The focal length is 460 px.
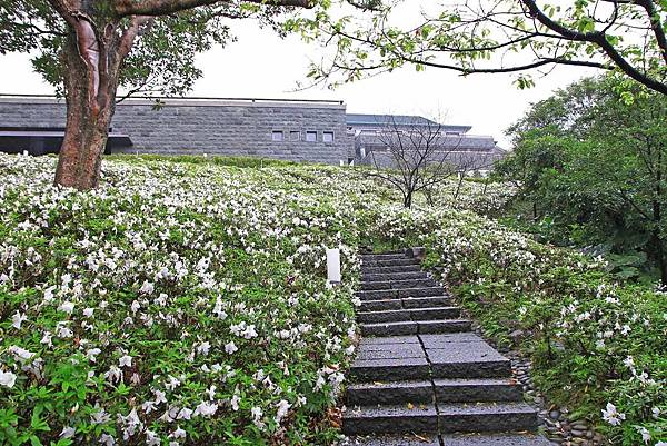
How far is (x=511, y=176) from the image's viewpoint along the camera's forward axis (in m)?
14.9

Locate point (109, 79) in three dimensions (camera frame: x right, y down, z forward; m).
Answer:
(-3.78, -2.42, 7.68)

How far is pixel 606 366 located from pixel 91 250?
484cm

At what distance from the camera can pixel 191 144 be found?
24.5 metres

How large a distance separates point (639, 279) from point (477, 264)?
3.53 metres

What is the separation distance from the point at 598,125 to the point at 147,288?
11.4 m

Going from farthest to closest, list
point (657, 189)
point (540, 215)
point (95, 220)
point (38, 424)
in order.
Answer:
point (540, 215)
point (657, 189)
point (95, 220)
point (38, 424)

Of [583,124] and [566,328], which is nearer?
[566,328]

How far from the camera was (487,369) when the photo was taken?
181 inches

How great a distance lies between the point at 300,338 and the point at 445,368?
1.61m

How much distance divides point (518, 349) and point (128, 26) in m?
8.35

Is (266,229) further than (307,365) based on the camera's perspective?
Yes

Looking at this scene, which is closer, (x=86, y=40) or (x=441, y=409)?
(x=441, y=409)

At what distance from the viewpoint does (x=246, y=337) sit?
3.33 m

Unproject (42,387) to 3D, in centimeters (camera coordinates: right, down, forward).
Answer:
(-119, 67, 187)

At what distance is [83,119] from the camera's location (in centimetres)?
747

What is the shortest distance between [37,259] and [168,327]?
151cm

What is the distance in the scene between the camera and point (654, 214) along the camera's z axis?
9.01m

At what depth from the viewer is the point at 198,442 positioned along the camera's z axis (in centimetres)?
241

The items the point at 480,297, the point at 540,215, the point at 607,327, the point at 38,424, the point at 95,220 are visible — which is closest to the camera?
the point at 38,424

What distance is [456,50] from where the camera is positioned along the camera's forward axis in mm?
3387

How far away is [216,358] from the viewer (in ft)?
10.2

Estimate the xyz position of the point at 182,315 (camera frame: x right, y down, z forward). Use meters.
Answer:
(-1.11, 0.68, 3.37)
